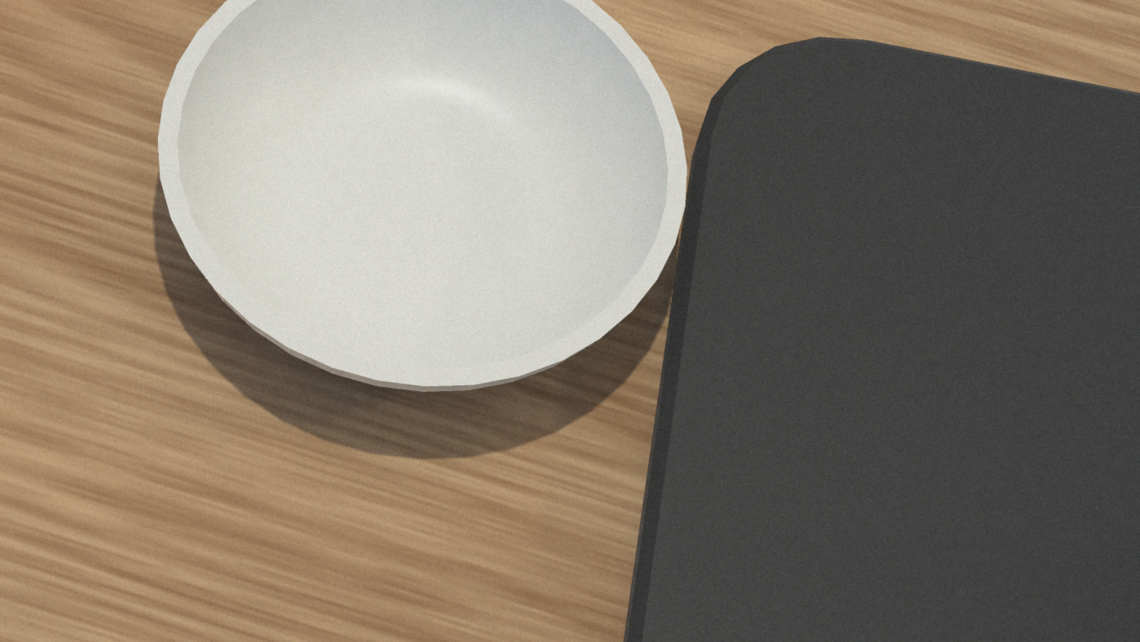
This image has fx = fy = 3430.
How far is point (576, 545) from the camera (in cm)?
52.2
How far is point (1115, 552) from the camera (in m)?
0.523
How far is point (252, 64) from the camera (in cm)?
54.3
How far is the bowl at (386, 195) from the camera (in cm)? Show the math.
Actual size ~ 8.0 cm
Edges: (164, 195), (685, 195)
Size in the image = 685 - 164 = 521 px
Depth = focal length * actual size / size in the image = 3430 * 8.0 / 521 = 52.7 cm
